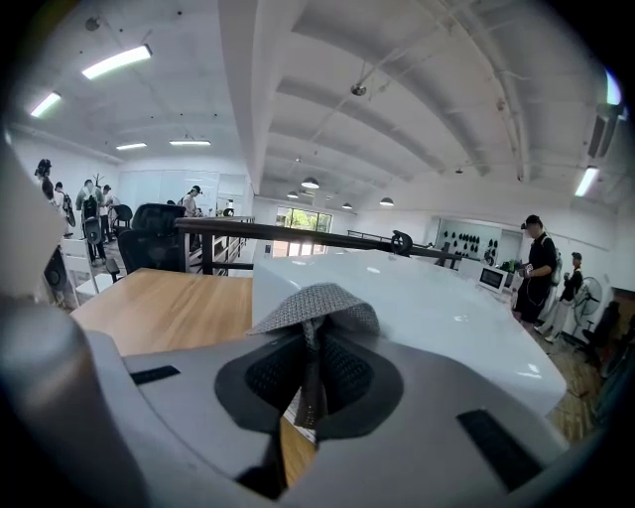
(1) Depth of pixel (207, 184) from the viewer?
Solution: around 4191 mm
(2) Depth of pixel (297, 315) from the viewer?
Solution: around 95 mm
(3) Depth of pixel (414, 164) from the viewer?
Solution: around 4000 mm
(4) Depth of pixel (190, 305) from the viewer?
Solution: around 408 mm
